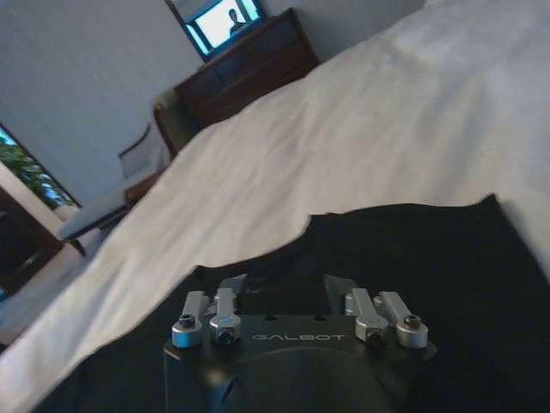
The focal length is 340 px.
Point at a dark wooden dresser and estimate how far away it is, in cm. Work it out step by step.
Pixel: (273, 56)
Edge pixels: (185, 103), (305, 37)
Apparent size = sqrt((305 - 185)**2 + (103 - 37)**2) = 137 px
Real size ~ 112.5 cm
Depth = focal length * real size / apparent size = 340 * 112.5 / 137 = 279.2 cm
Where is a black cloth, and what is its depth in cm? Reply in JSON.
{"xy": [459, 264], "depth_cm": 25.1}
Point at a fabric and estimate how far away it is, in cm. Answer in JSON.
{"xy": [428, 114], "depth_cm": 46.3}
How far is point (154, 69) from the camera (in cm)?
323.6
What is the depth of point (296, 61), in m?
2.65
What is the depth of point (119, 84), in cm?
333.5
